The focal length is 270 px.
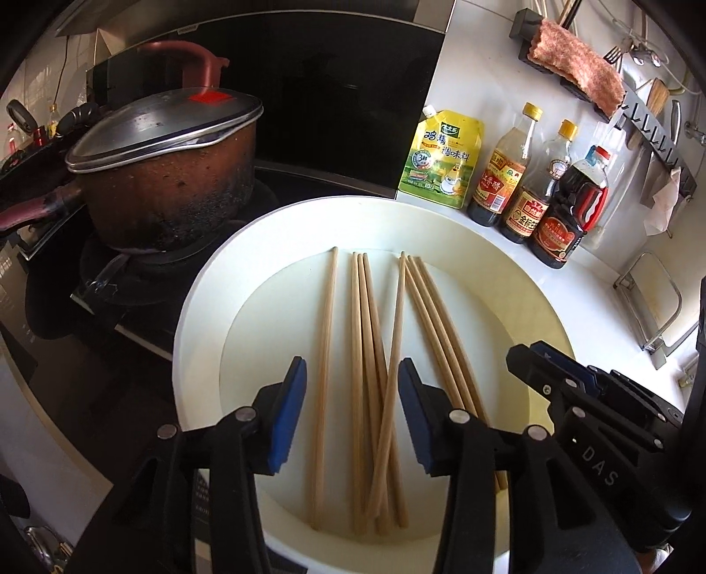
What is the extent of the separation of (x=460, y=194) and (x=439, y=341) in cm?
33.9

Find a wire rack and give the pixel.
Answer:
(653,305)

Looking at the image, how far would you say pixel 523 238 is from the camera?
423 millimetres

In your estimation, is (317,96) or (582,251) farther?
(582,251)

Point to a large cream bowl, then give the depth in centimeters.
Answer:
[212, 309], 15.7 centimeters

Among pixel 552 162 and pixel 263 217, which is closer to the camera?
pixel 263 217

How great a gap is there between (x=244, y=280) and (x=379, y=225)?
13.9 centimetres

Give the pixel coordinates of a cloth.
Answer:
(578, 66)

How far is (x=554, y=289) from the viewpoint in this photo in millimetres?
369

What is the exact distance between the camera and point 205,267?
0.488 feet

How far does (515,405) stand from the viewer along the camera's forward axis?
0.19m

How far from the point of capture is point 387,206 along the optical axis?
0.25m

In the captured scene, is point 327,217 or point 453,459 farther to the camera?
point 327,217

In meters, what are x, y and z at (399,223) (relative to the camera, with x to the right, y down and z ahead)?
(0.047, -0.072, 0.259)

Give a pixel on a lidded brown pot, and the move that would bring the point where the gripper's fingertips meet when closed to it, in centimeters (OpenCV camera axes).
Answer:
(168,177), offset (-12.2, -11.4, 0.6)

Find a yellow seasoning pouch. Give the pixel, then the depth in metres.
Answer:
[441,159], 0.413 metres

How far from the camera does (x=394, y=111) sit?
328 millimetres

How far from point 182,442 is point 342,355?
0.14 metres

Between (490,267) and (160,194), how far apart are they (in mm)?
295

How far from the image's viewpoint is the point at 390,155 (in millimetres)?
383

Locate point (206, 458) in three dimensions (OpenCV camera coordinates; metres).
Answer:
(-0.044, 0.049, 0.062)

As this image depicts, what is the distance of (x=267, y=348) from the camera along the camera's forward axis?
0.18 m
